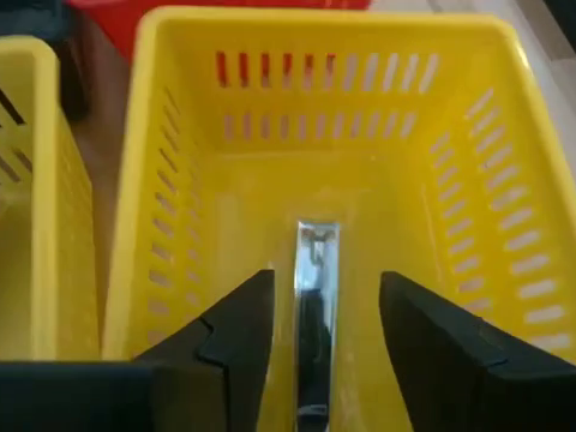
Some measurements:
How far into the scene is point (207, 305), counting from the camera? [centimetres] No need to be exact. Approximately 13 cm
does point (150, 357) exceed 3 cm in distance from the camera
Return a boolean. True
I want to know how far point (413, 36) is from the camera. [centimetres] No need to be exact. Approximately 12 cm
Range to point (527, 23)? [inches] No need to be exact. Approximately 8 in
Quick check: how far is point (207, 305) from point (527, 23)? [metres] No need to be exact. Approximately 0.22 m
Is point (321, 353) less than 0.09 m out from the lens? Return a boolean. False
